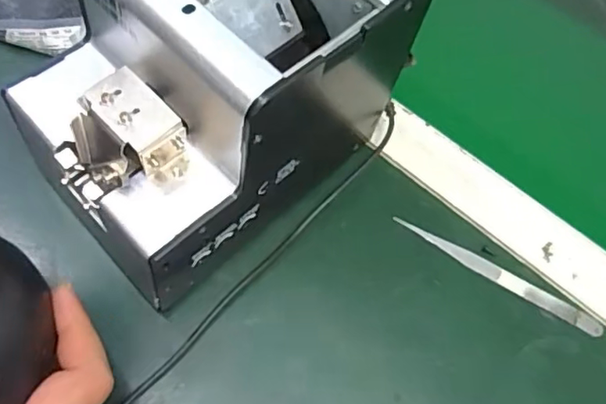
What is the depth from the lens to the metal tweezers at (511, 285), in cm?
35.4
